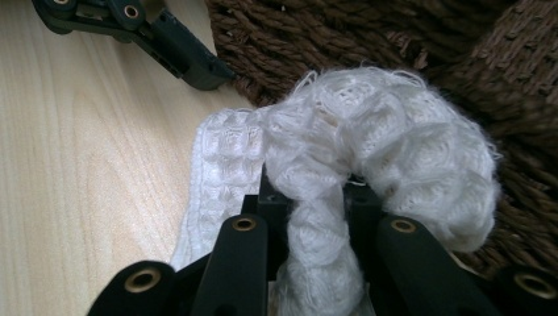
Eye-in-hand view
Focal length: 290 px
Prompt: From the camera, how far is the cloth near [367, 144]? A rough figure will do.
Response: roughly 80 mm

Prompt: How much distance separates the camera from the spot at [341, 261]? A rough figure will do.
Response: roughly 73 mm

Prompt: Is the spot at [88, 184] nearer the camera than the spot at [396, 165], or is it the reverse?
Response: the spot at [396, 165]

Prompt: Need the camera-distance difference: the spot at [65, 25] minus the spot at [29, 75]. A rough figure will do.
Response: roughly -45 mm

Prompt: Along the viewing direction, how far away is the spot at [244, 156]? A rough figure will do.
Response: roughly 111 mm

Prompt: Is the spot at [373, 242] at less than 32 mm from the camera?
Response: no

